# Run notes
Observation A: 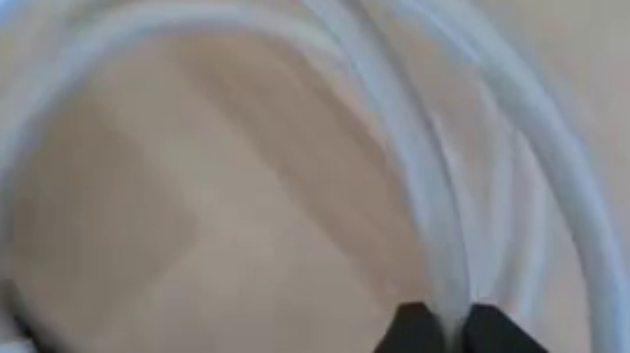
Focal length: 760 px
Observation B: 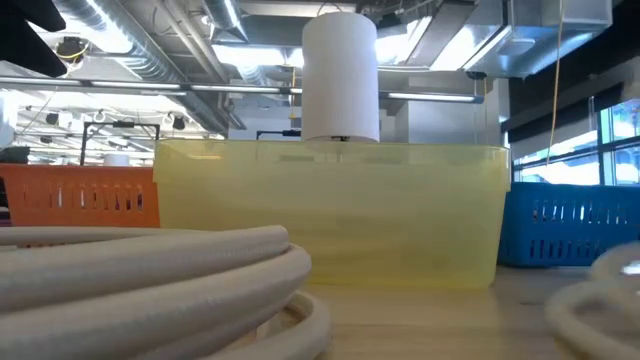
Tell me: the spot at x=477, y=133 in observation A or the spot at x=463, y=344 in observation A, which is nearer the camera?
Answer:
the spot at x=463, y=344 in observation A
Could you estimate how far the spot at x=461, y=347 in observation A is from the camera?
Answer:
89 mm
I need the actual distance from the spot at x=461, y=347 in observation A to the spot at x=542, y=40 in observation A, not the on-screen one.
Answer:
115 mm
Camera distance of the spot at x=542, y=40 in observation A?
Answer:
184 mm
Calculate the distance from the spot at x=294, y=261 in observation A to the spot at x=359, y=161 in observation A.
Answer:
30 mm
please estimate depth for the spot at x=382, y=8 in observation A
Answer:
187 mm
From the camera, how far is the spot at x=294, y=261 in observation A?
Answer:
192 mm
